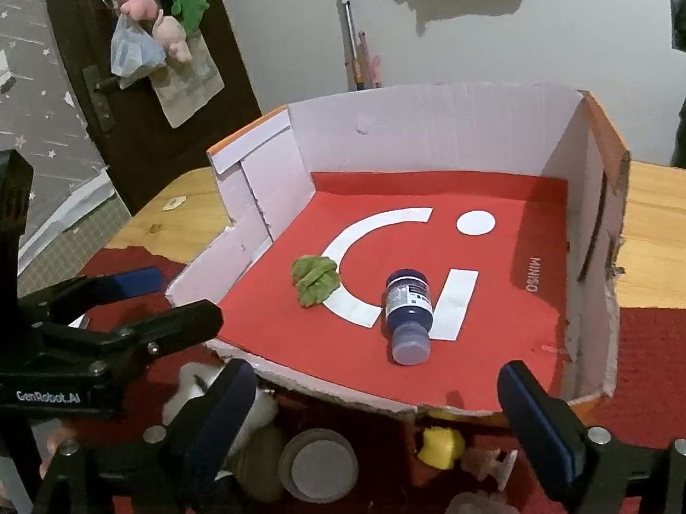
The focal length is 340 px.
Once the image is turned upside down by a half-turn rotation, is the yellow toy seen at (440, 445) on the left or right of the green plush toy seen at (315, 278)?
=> Left.
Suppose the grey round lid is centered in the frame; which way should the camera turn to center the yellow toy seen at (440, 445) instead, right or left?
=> Right.
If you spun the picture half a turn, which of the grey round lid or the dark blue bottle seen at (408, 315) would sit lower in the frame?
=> The dark blue bottle.
